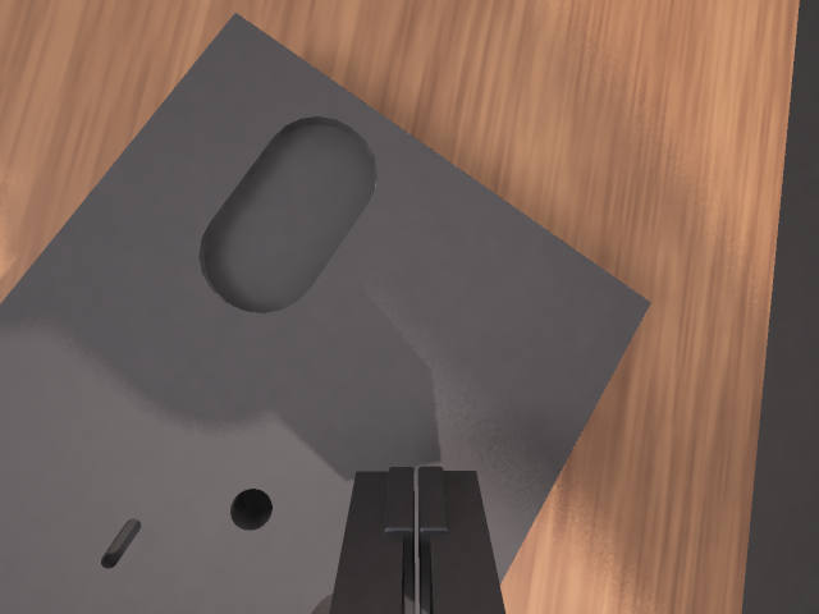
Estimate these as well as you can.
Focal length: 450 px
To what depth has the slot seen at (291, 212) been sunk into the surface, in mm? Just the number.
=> 6
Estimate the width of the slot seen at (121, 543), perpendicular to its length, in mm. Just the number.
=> 5
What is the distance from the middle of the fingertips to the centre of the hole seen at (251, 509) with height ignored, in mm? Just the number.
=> 48
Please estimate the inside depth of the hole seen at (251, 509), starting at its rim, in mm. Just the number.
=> 17
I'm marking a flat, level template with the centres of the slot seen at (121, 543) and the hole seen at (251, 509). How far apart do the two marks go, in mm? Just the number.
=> 38
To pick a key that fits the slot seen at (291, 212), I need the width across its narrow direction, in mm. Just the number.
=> 38
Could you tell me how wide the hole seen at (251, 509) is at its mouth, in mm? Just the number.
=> 13
